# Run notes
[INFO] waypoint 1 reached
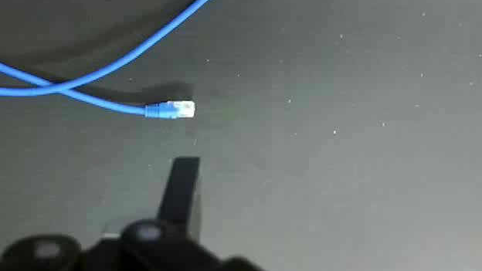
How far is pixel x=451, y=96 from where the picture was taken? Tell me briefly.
Maybe 20.2 inches.
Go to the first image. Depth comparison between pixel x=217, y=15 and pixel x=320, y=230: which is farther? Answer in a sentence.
My answer is pixel x=320, y=230.
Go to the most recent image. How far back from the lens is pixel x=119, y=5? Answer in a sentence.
The camera is 16.9 inches from pixel x=119, y=5.
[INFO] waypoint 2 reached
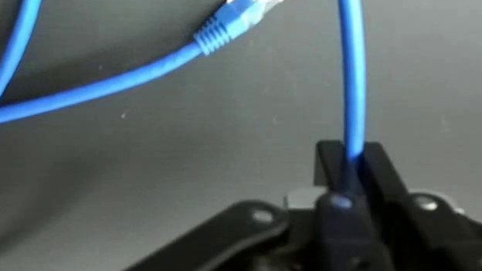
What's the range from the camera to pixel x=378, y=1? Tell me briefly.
About 9.6 inches.
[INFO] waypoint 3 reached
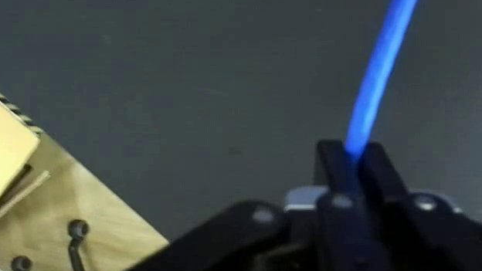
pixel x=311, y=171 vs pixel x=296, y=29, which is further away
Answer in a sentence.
The more distant is pixel x=311, y=171.
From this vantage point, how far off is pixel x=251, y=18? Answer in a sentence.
I'd estimate 13.7 inches.
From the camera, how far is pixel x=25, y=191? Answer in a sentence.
I'd say 64.4 inches.
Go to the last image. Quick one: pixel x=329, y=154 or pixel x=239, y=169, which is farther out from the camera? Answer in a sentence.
Pixel x=239, y=169 is more distant.
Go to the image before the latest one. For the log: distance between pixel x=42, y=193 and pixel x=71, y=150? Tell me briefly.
About 0.8 inches apart.
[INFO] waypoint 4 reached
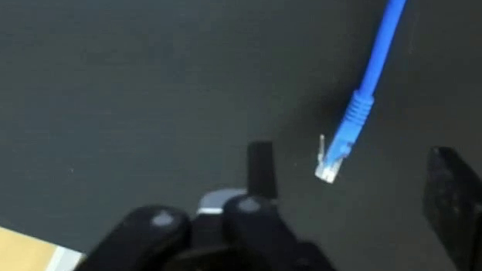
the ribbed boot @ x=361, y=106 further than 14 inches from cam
no
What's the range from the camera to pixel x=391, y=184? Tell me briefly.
Around 10.3 inches.
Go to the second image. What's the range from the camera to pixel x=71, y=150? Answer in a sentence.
It's roughly 8.8 inches from the lens.
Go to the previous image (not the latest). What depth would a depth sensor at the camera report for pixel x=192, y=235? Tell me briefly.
Roughly 4.4 inches from the viewpoint.
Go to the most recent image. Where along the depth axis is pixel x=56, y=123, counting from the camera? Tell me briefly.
10.3 inches from the camera.
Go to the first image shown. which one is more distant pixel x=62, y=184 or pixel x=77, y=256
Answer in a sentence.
Pixel x=62, y=184 is further.
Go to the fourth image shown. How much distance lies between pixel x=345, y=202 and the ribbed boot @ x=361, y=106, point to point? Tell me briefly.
Roughly 2.4 inches.
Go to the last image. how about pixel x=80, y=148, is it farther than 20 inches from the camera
no
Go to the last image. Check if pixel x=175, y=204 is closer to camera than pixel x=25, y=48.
no
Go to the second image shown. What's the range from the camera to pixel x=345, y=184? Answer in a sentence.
The depth is 5.6 inches.
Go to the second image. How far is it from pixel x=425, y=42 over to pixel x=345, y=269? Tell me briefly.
Looks like 7.5 inches.
